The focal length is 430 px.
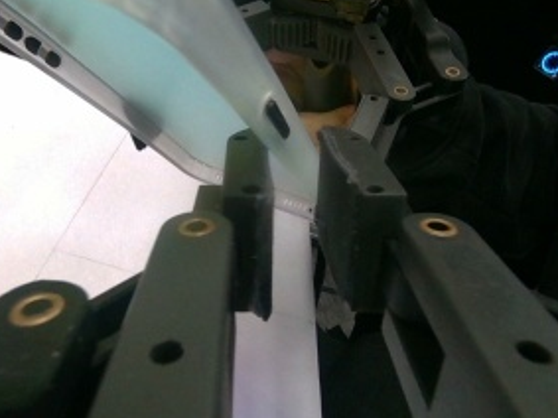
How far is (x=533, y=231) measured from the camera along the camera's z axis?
14.62 inches

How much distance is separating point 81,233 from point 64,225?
0.047ft

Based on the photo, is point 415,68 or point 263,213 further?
point 415,68

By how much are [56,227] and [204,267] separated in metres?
0.285

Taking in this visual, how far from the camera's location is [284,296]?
1.136 feet

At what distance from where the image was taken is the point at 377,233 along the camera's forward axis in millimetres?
87

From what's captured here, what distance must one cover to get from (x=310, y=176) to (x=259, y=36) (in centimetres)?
7.6

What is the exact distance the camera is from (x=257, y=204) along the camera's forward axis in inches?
3.46

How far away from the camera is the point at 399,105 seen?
14.8 cm

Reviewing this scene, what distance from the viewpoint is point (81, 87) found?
0.146 m

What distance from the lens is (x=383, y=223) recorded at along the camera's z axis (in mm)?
86

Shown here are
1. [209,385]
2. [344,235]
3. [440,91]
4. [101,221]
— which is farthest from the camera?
[101,221]

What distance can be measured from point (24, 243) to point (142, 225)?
8.6cm

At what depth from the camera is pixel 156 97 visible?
160 mm

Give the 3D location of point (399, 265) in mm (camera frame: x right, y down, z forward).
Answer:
(23, 11, 82)

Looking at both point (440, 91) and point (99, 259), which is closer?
point (440, 91)

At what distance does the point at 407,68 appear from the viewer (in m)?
0.173

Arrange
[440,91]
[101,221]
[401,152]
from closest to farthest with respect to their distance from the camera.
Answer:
[440,91] < [401,152] < [101,221]

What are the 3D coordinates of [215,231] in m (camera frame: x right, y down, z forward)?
(-0.012, 0.004, 0.079)

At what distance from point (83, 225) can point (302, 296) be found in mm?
181

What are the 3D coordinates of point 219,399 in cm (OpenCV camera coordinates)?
(-0.7, 2.2, 4.9)

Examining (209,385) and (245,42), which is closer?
(209,385)

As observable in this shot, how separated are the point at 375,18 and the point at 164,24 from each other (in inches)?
4.64
